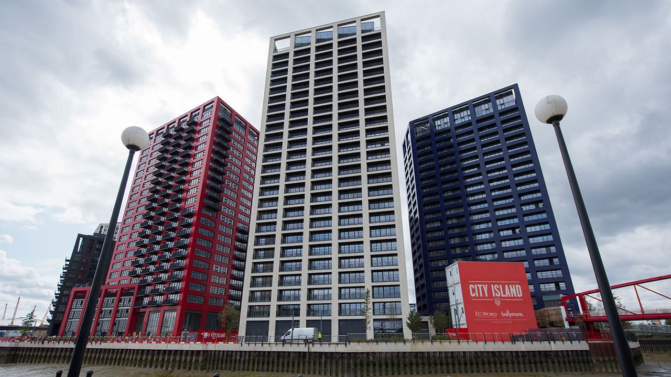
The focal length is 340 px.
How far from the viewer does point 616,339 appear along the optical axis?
294 inches

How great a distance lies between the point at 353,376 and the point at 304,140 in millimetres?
54639

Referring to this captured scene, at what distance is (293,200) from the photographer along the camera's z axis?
7412cm

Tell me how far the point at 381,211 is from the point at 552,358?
3628 cm

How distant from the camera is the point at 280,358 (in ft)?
129

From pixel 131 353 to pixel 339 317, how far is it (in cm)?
3203

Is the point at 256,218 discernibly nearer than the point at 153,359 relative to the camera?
No

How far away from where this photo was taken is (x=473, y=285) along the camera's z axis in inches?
1887

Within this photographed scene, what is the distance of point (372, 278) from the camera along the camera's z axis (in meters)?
62.5

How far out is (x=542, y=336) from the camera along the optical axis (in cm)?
3919

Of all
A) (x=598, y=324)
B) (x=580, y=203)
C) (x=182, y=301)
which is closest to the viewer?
(x=580, y=203)

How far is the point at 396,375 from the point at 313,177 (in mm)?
46509

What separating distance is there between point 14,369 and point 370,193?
197 ft

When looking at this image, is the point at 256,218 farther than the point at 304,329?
Yes

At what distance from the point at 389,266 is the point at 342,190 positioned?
62.4 ft

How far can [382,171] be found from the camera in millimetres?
70625

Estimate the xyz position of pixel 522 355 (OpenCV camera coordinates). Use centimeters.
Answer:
(2080, 1859, 3750)

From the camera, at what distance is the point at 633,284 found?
4041cm

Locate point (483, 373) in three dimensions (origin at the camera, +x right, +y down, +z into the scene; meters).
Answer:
(15.98, 19.94, 36.34)

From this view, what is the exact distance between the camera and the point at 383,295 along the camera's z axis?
2383 inches

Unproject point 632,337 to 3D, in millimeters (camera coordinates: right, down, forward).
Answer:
(42398, 21293, 48094)

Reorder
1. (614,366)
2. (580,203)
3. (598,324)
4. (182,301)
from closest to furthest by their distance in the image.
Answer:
(580,203) < (614,366) < (598,324) < (182,301)

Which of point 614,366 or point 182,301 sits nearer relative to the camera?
point 614,366
